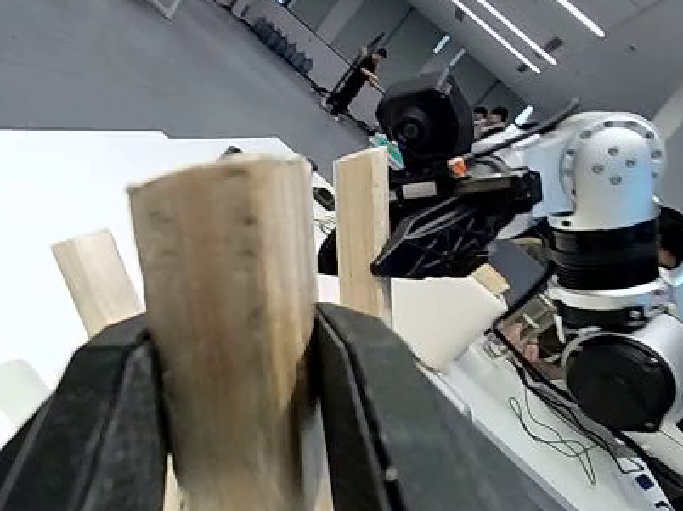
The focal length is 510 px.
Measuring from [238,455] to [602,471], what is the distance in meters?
1.155

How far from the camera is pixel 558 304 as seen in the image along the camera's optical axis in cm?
39.7

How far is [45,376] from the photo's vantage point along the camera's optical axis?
0.314 meters

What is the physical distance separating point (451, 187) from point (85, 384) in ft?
0.907

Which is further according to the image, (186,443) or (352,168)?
(352,168)

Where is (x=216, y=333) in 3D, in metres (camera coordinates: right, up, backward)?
(-0.019, -0.012, -0.075)

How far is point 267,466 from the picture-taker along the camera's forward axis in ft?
0.261

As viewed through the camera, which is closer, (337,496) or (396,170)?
(337,496)

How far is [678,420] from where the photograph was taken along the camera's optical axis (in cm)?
39.0

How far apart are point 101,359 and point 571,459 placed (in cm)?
108.5

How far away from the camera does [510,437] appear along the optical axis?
0.878m

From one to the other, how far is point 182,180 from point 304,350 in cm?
3.3

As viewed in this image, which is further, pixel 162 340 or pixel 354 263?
pixel 354 263

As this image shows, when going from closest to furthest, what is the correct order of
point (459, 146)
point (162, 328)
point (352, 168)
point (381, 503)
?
1. point (381, 503)
2. point (162, 328)
3. point (352, 168)
4. point (459, 146)

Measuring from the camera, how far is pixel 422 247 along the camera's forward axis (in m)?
0.300

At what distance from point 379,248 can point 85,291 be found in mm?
132

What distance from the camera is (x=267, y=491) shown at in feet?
0.263

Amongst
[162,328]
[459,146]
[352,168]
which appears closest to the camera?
[162,328]

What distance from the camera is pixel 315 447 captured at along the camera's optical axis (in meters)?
0.090

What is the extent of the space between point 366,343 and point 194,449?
1.31 inches

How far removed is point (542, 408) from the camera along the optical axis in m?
1.090

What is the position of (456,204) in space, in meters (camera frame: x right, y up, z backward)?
(0.065, 0.029, -0.314)

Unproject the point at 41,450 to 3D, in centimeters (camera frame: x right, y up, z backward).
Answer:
(-3.5, -2.3, -5.5)
